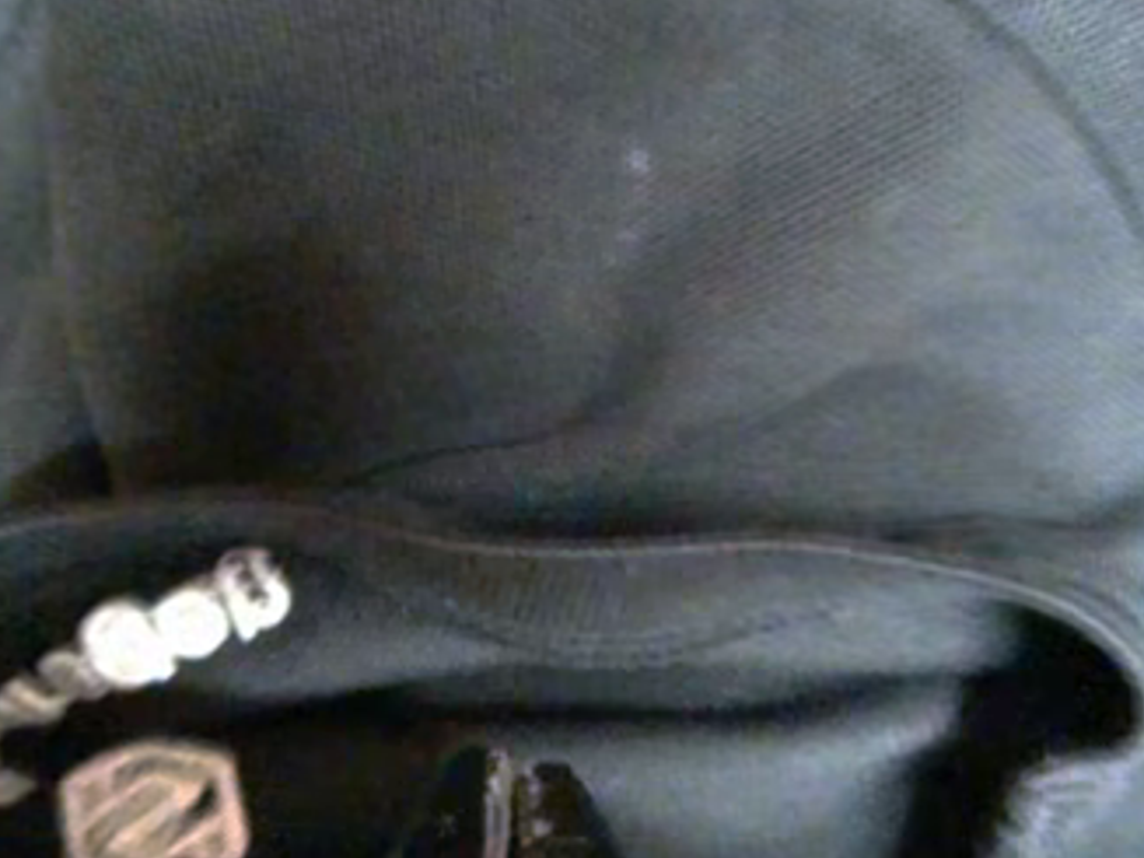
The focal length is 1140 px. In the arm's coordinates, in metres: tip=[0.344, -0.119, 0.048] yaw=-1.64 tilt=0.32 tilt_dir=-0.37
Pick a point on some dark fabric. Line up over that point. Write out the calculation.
Dark fabric: at (648, 215)
Spot straight below the gripper: (485, 680)
Offset right in the picture ≈ 0.016 m
Offset up in the picture ≈ 0.049 m
Picture right, in the arm's axes = (cos(yaw), sin(yaw)) = (cos(-1.64), sin(-1.64)) = (-0.069, -0.998)
Picture up, in the arm's axes = (-sin(yaw), cos(yaw)) = (0.998, -0.069)
Move = offset right · picture right + offset up · picture up = 0.016 · (-0.069, -0.998) + 0.049 · (0.998, -0.069) = (0.048, -0.019) m
Target = tip + move = (0.344, -0.119) + (0.048, -0.019) = (0.392, -0.138) m
Length of the move = √(0.048² + (-0.019)²) = 0.052 m
Already lined up (within 0.02 m)? 0.052 ≥ 0.02, so no
